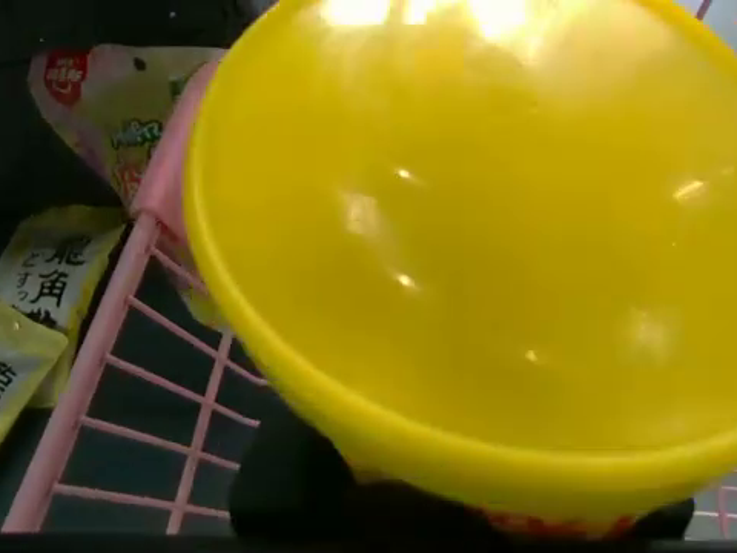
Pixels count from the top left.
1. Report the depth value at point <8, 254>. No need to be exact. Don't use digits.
Forty-nine centimetres.
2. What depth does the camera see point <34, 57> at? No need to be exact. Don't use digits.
Thirty-one centimetres.
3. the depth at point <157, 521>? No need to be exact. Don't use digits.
Thirty-five centimetres.
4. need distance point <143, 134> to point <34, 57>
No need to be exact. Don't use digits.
Nine centimetres.
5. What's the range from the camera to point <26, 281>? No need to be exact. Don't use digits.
Forty-six centimetres.
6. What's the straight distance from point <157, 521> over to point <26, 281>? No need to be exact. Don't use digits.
Twenty-five centimetres.
